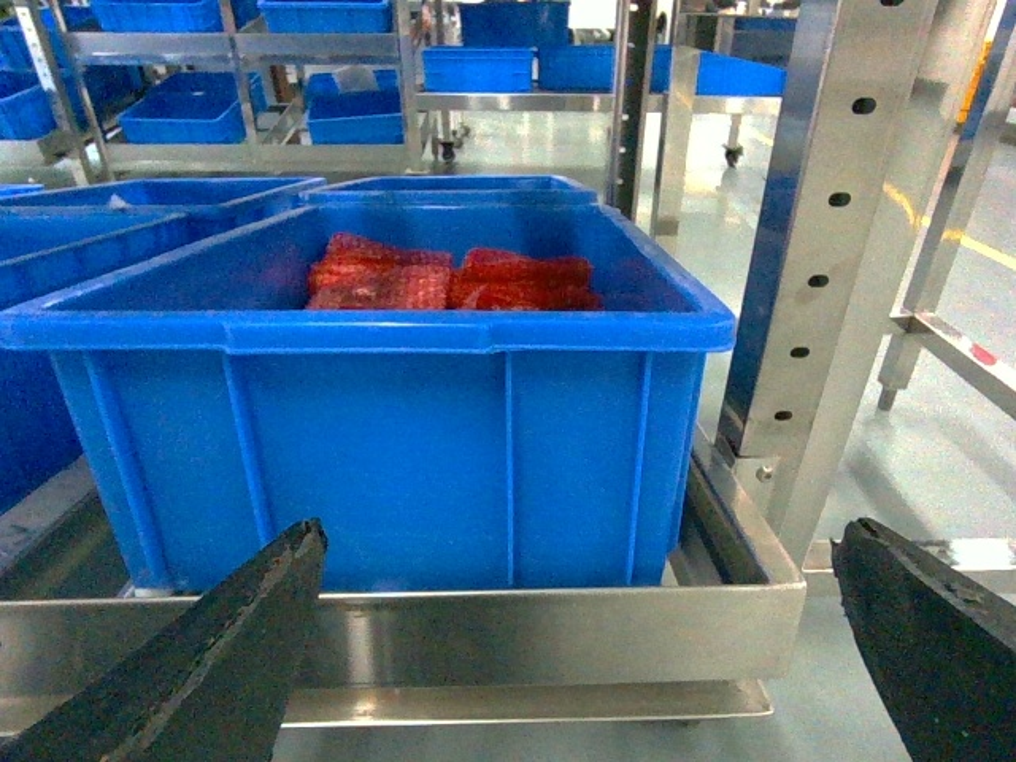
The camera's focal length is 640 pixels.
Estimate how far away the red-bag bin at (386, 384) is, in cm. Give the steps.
Actual size: about 31.2 cm
Edges: (62, 384), (699, 384)
Size in pixels = 699 - 62 = 637 px
Depth = focal length * actual size / size in pixels = 640 * 31.2 / 637 = 31.3 cm
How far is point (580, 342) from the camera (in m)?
0.289
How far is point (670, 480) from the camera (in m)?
0.335
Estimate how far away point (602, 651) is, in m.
0.353
